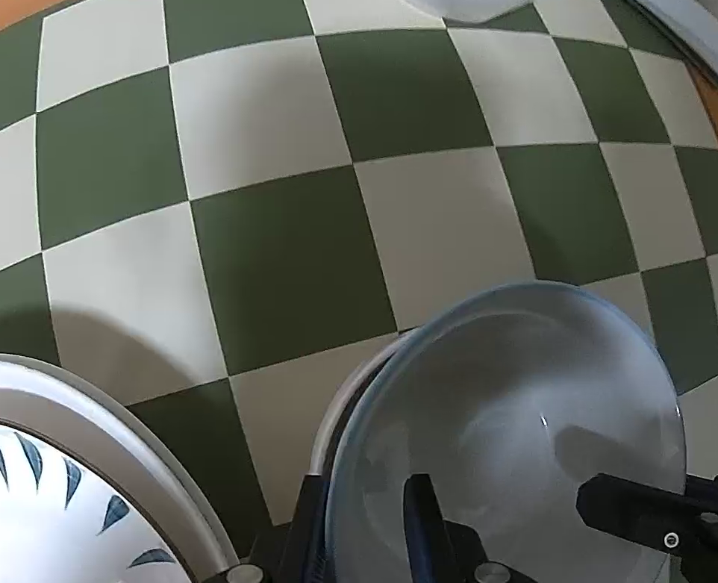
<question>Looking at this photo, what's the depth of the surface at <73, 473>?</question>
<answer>0.139 m, roughly.</answer>
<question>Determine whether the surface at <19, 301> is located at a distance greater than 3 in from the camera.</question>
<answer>yep</answer>
